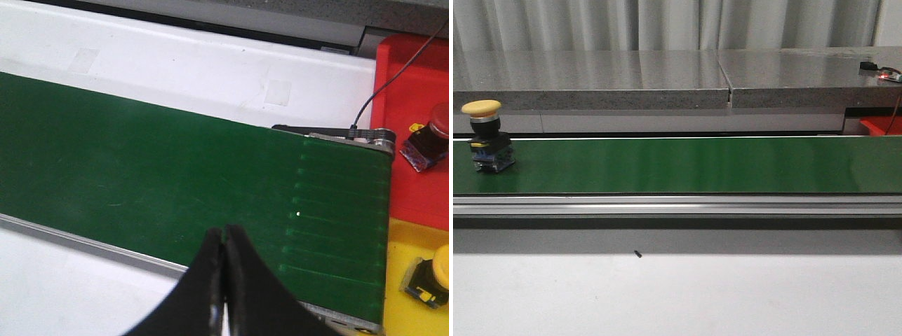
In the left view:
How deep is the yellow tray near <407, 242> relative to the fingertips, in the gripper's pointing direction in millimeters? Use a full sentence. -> Along the tool axis, the yellow tray near <407, 242> sits beyond the tool tip by 195 millimetres.
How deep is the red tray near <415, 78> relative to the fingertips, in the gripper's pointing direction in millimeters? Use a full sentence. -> Along the tool axis, the red tray near <415, 78> sits beyond the tool tip by 363 millimetres.
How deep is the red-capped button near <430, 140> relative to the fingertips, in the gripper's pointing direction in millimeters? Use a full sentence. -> Along the tool axis, the red-capped button near <430, 140> sits beyond the tool tip by 238 millimetres.
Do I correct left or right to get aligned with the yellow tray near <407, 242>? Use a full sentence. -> For alignment with the yellow tray near <407, 242>, the direction of travel is right.
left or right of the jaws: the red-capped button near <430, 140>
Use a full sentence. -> To reach the red-capped button near <430, 140>, the hand has to go right.
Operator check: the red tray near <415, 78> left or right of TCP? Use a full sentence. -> To bring the tool in line with the red tray near <415, 78>, nudge it right.
